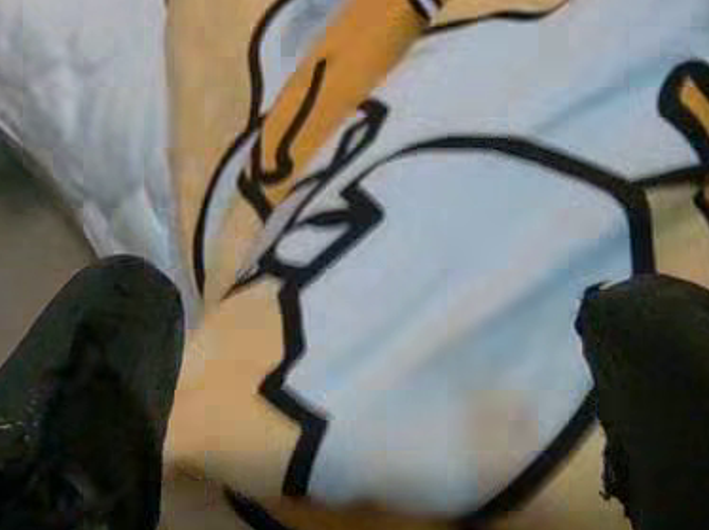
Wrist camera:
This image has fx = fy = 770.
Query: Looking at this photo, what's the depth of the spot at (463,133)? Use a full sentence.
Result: Measured from the camera, the spot at (463,133) is 217 mm away.
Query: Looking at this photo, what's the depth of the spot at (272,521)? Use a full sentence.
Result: Measured from the camera, the spot at (272,521) is 203 mm away.
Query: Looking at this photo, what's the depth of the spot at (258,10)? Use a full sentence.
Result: Measured from the camera, the spot at (258,10) is 347 mm away.
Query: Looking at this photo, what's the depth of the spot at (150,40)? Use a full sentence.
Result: Measured from the camera, the spot at (150,40) is 486 mm away.
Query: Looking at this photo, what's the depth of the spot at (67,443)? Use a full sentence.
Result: Measured from the camera, the spot at (67,443) is 67 mm away.
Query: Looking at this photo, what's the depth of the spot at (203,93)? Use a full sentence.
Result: Measured from the camera, the spot at (203,93) is 347 mm away.
